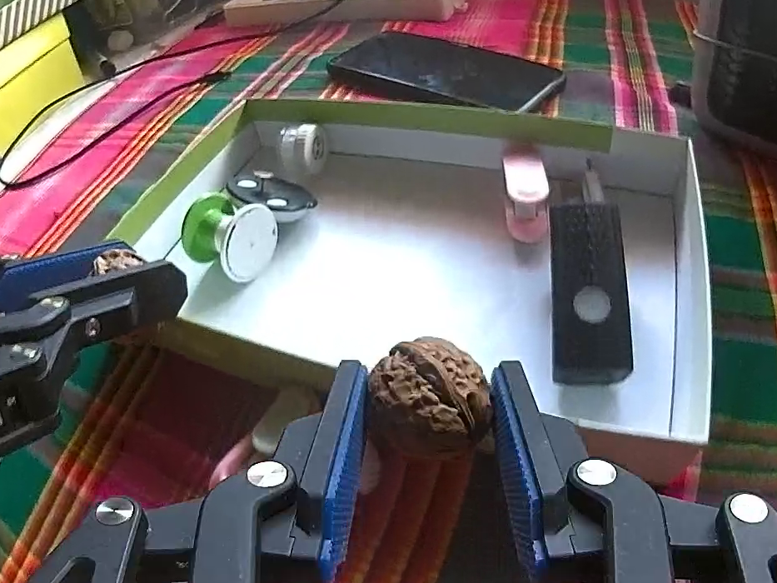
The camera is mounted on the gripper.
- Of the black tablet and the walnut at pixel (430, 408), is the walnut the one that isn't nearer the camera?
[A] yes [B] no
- [B] no
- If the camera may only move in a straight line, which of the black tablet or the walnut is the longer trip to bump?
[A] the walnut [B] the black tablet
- [B] the black tablet
